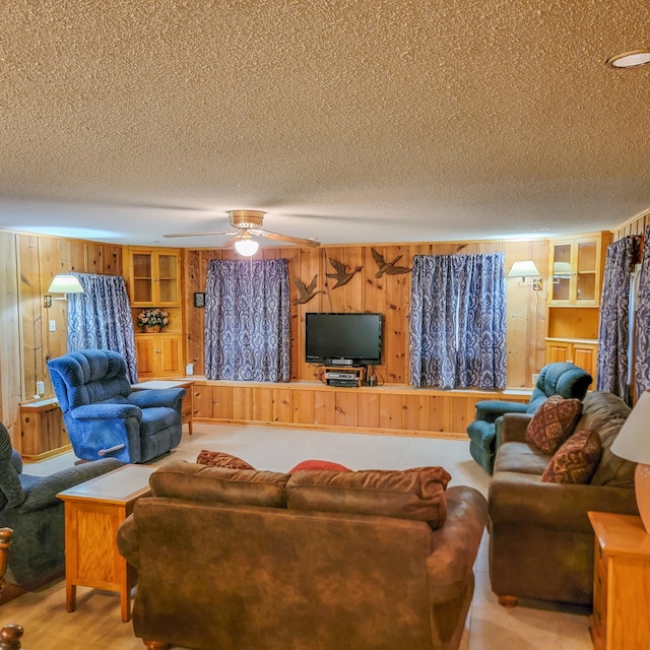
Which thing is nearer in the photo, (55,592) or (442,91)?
(442,91)

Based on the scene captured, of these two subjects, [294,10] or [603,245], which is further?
[603,245]

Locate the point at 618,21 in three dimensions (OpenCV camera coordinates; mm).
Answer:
(750, -776, 1370)

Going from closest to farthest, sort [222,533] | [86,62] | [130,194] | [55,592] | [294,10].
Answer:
[294,10] < [86,62] < [222,533] < [55,592] < [130,194]

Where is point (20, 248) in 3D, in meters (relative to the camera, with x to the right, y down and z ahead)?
(-3.17, -0.80, 5.57)

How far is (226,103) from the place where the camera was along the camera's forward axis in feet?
6.45

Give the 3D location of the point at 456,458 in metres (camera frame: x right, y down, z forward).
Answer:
(1.36, 1.38, 5.52)

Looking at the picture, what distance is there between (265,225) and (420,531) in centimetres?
364

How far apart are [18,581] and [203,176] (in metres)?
2.42

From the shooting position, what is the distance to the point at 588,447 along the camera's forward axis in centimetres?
285

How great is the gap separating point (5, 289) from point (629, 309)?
19.1 ft

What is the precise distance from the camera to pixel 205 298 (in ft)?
24.4

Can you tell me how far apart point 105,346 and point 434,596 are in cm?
544

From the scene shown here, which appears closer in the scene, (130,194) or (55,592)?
(55,592)

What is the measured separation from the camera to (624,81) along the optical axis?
176 centimetres

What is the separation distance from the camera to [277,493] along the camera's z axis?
225cm

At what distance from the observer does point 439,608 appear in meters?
2.07

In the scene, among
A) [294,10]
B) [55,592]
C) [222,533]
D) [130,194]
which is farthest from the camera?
[130,194]

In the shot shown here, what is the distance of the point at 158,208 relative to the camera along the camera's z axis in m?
4.18

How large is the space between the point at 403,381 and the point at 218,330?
2.61 metres

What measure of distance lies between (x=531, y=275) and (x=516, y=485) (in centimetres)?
375

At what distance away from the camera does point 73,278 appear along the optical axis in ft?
18.8

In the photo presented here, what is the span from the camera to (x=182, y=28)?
4.68 feet
